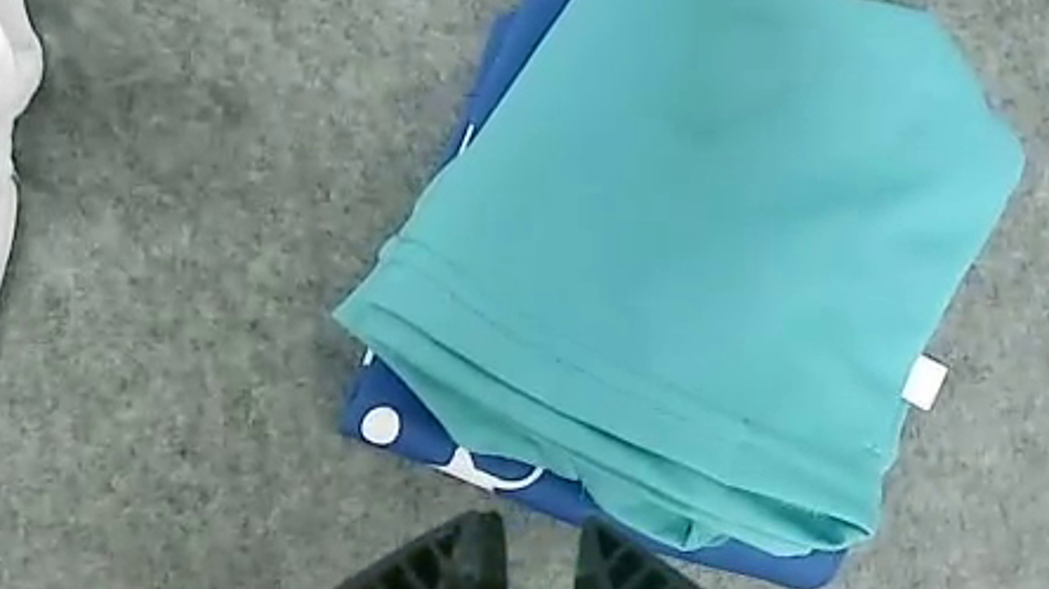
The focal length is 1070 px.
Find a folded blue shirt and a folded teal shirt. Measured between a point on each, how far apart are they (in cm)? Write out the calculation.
Folded blue shirt: pixel (489, 446), depth ≈ 27.4 cm
Folded teal shirt: pixel (698, 279), depth ≈ 28.1 cm
Offset across the image ≈ 7.0 cm
Depth offset = 28.1 - 27.4 = 0.7 cm
Distance = sqrt(offset across the image^2 + depth offset^2) = sqrt(7.0^2 + 0.7^2) = 7.0 cm
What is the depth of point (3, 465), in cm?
26.8
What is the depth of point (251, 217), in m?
0.286
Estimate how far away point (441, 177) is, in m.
0.271
